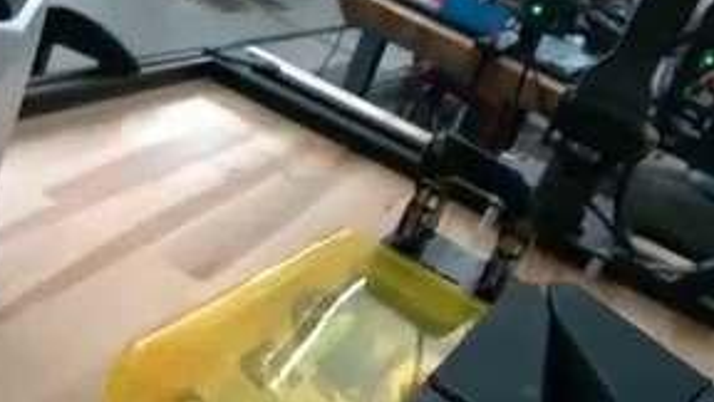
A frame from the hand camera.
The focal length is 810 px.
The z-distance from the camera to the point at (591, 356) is 8 cm.
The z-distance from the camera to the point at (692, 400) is 7 cm.
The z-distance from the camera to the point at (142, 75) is 69 cm.
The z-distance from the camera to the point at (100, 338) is 40 cm.
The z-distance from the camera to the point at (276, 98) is 79 cm.
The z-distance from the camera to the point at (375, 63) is 192 cm.
